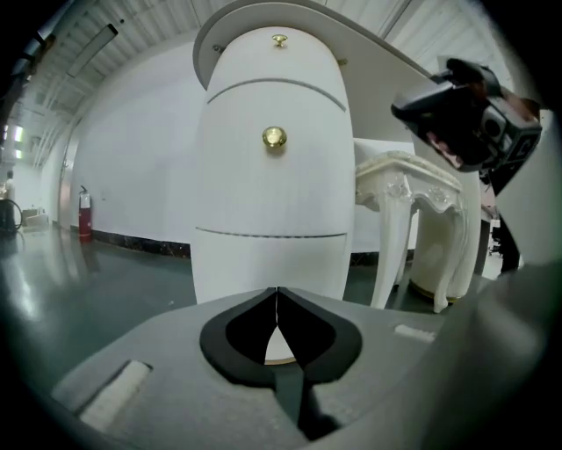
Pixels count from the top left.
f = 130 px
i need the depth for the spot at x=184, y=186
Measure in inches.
24.8 inches
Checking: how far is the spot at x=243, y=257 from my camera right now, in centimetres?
15.9 centimetres
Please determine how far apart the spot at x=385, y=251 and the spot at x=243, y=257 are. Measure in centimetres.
22.3 centimetres
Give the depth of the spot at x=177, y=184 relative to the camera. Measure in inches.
24.7 inches
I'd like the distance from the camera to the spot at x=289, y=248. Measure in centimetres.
16.0 centimetres
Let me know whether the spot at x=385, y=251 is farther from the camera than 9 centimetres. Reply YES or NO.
YES
